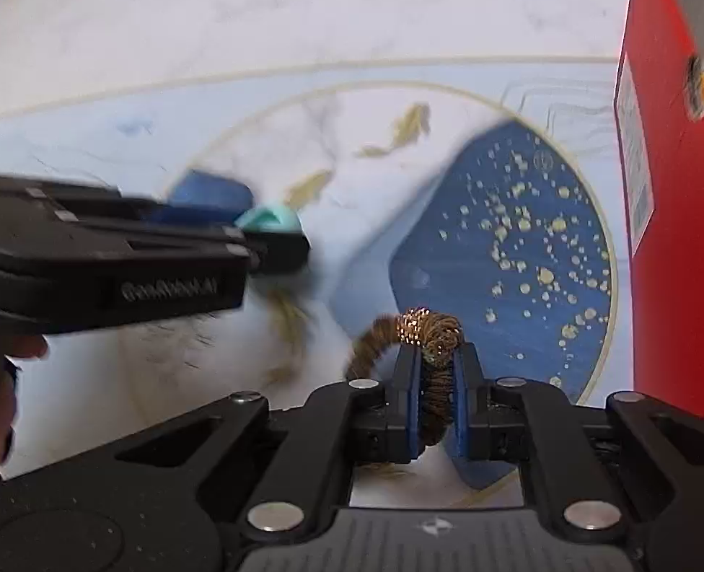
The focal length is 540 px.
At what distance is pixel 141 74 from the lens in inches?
14.75

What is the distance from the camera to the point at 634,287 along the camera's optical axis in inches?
8.20

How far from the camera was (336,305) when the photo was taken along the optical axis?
24.4cm

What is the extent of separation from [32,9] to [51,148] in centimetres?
33.9

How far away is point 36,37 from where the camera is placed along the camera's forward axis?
1.554ft

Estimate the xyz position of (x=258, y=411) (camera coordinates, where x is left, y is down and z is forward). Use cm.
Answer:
(1.6, 2.1, 8.9)

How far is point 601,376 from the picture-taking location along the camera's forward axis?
0.201 meters

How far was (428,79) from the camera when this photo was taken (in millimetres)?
304

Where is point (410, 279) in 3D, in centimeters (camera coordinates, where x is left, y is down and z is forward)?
(-2.6, -0.3, 24.3)

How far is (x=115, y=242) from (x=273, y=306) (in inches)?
4.52

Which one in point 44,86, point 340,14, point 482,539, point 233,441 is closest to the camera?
point 482,539

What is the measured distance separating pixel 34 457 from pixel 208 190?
0.179 metres

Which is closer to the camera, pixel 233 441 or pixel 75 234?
pixel 233 441

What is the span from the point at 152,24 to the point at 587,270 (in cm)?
40.7

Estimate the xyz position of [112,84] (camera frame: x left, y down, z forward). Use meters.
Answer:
(0.196, -0.152, 0.379)

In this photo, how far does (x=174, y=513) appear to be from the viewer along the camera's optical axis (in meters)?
0.059

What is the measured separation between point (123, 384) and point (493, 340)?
17.6 centimetres

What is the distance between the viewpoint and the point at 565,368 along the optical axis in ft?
0.678

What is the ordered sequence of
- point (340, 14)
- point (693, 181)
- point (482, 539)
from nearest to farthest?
point (482, 539), point (693, 181), point (340, 14)

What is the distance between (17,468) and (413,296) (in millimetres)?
229

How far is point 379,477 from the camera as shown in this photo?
20.3cm

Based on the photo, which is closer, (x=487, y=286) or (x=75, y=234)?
(x=75, y=234)

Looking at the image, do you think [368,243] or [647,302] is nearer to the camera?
[647,302]
